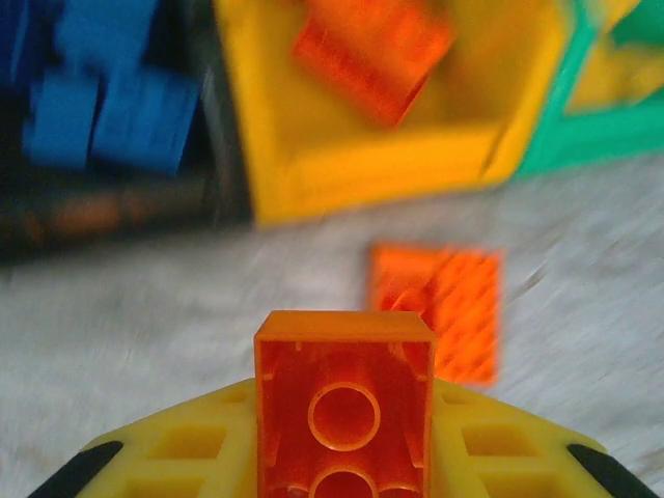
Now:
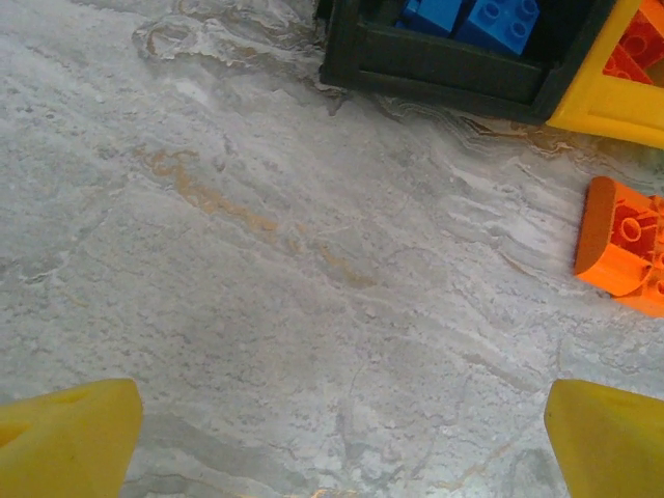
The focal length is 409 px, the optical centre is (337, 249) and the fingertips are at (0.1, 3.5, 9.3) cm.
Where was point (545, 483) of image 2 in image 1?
out of view
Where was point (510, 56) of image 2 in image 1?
[163, 173]
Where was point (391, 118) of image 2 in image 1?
[88, 260]
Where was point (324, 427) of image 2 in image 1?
out of view
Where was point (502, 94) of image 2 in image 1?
[170, 216]
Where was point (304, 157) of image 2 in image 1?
out of view
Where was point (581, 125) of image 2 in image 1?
[301, 209]
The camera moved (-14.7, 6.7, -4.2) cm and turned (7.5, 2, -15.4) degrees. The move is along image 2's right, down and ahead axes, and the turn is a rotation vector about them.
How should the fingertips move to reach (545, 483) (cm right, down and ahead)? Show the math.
Match in image 1: out of view, so can't triangulate
Depth ≈ 20.2 cm
Right of the camera ≈ 10.4 cm
Down from the camera ≈ 11.8 cm
From the fingertips = (right, down, depth) − fingertips = (10.4, 11.8, 20.2) − (0.1, 3.5, 9.3) = (10.3, 8.3, 10.9) cm
Between the fingers? no
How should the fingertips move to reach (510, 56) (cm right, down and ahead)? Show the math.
Match in image 1: (163, 173)
Lens distortion: small
Without the rotation = (163, 173) rotated by (-7.5, -2, 15.4) degrees = (170, 181)
Shift in x = 170 − 510 = -340 px
Pixels from centre = 170 − 337 = -167 px
Depth = (focal length × move right − pixels from centre × move ahead) / shift = (409 × (-14.7) − (-167) × (-4.2)) / (-340) = (-6012.3 − 701.4) / (-340) = -6713.7 / (-340) = 19.7 cm
Right of the camera ≈ 8.5 cm
Down from the camera ≈ -9.4 cm
From the fingertips = (right, down, depth) − fingertips = (8.5, -9.4, 19.7) − (0.1, 3.5, 9.3) = (8.4, -12.9, 10.4) cm
Between the fingers? no
